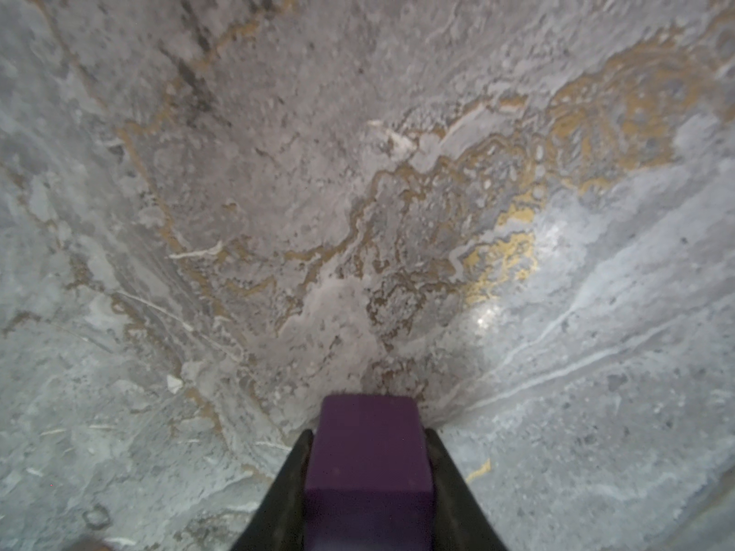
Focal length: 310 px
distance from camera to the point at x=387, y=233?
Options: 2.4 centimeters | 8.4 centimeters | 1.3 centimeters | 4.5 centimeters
8.4 centimeters

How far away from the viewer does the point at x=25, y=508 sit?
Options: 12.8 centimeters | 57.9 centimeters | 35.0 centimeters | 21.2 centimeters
12.8 centimeters

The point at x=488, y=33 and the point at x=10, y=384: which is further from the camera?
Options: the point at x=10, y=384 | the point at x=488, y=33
the point at x=10, y=384

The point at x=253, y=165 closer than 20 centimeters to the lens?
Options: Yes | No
Yes

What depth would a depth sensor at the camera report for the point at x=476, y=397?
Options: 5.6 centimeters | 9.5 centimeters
9.5 centimeters

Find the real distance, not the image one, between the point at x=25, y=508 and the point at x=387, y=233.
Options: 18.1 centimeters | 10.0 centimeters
18.1 centimeters

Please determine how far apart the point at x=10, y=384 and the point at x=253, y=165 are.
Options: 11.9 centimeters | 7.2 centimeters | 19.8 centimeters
11.9 centimeters

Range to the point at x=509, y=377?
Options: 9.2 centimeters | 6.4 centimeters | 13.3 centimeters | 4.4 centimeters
9.2 centimeters

